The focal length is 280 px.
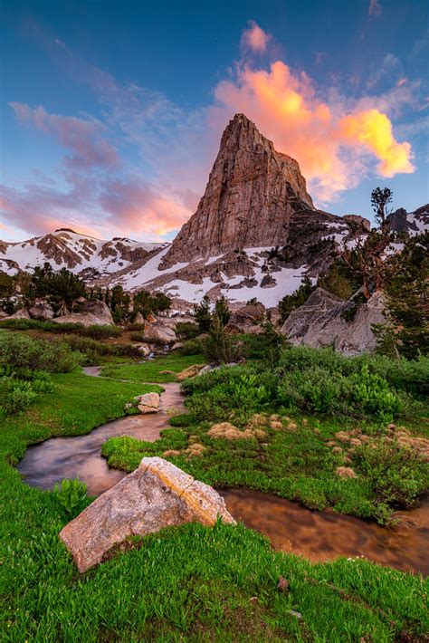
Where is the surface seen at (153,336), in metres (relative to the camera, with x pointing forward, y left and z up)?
(47.59, 10.32, -2.52)

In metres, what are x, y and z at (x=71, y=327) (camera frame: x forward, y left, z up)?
(45.19, 23.00, -0.94)

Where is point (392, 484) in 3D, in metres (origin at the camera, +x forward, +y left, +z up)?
(6.85, -4.32, -3.97)

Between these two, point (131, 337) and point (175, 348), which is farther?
point (131, 337)

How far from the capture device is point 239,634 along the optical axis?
287 centimetres

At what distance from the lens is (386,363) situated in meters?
13.8

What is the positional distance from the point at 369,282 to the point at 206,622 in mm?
26990

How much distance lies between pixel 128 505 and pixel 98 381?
1640 centimetres

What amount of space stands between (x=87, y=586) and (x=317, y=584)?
2.94 meters

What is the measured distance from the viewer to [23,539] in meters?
4.44

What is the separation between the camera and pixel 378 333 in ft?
60.2

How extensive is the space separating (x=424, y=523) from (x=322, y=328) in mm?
21233

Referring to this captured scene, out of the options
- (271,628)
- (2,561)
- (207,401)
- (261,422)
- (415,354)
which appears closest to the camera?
(271,628)

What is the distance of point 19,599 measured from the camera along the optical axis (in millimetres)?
3238

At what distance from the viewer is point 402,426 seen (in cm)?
1027

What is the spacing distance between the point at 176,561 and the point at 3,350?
52.4 feet

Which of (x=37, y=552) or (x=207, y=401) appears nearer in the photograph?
(x=37, y=552)

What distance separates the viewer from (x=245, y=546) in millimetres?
4434

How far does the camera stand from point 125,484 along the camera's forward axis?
5.21 metres

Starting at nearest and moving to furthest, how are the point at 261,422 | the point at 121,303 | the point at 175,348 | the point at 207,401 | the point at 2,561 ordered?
the point at 2,561
the point at 261,422
the point at 207,401
the point at 175,348
the point at 121,303

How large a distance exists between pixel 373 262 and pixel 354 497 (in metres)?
23.2

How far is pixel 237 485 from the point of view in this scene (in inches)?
292

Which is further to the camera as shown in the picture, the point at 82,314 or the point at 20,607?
the point at 82,314
